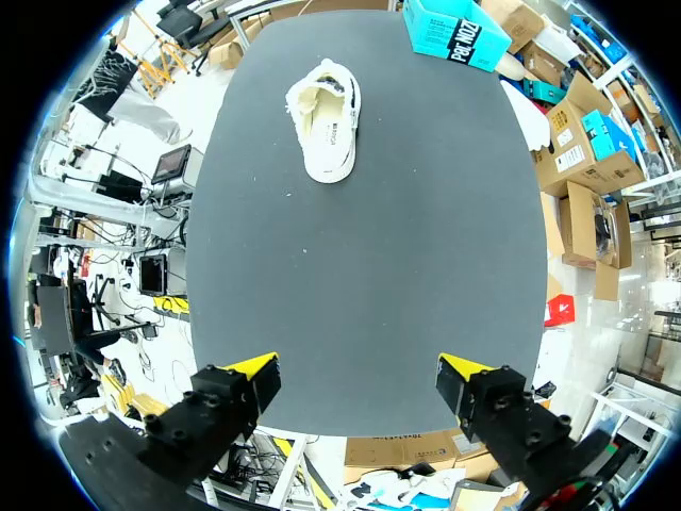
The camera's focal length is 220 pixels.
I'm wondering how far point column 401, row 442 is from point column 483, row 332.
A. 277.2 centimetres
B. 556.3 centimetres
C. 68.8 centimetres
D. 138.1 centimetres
C.
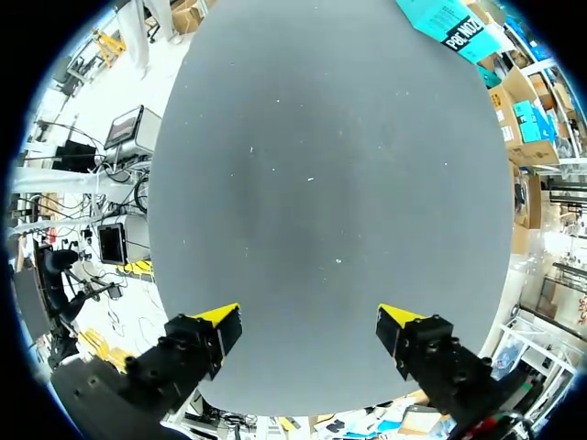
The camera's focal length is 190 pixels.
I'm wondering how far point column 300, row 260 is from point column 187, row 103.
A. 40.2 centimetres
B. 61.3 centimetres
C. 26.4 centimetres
C.
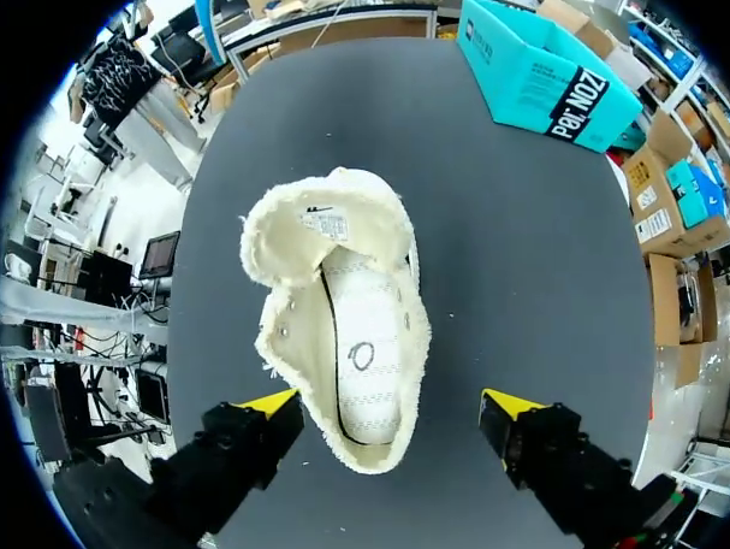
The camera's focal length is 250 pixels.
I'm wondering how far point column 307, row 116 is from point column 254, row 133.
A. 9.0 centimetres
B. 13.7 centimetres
A.
